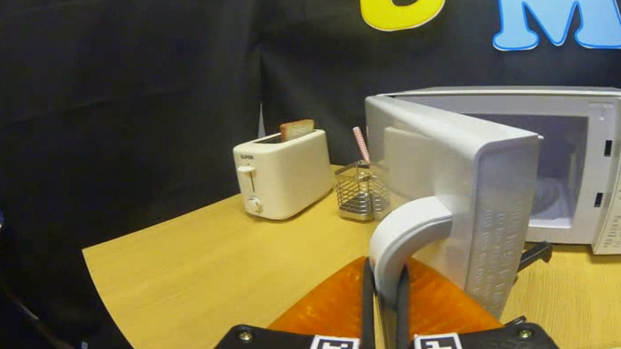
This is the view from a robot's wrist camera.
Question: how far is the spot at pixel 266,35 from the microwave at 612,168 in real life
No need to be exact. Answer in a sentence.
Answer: The vector from the microwave at 612,168 to the spot at pixel 266,35 has a length of 111 centimetres.

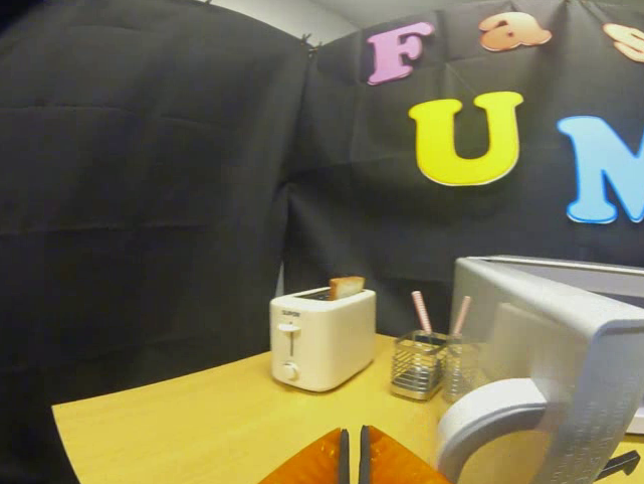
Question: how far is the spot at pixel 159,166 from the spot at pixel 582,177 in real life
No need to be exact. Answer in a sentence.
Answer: The vector from the spot at pixel 582,177 to the spot at pixel 159,166 has a length of 102 centimetres.

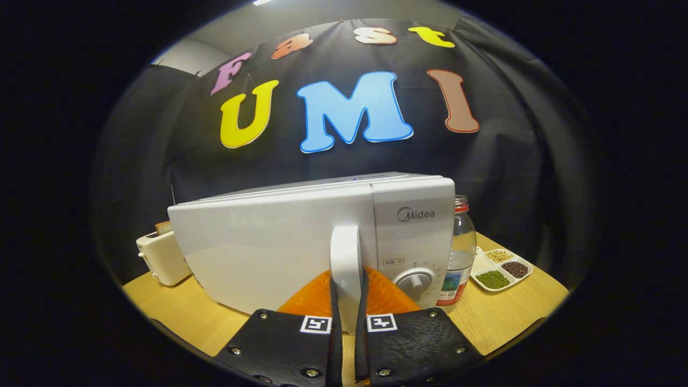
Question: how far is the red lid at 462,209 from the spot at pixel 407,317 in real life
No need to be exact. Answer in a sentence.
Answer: The vector from the spot at pixel 407,317 to the red lid at 462,209 has a length of 15 centimetres.

